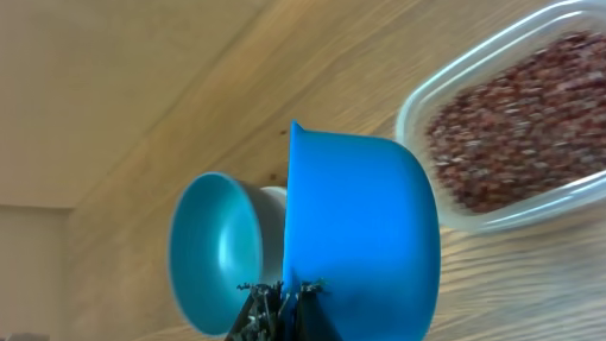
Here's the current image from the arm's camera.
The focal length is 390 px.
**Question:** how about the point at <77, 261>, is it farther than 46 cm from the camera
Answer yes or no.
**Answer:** Yes

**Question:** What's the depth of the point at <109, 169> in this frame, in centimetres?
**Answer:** About 85.8 cm

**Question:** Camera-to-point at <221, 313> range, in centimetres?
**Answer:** About 42.2 cm

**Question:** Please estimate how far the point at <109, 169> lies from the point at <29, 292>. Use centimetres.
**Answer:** About 37.8 cm

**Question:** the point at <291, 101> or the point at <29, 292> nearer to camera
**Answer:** The point at <291, 101>

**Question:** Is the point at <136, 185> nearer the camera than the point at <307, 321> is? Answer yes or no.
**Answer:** No

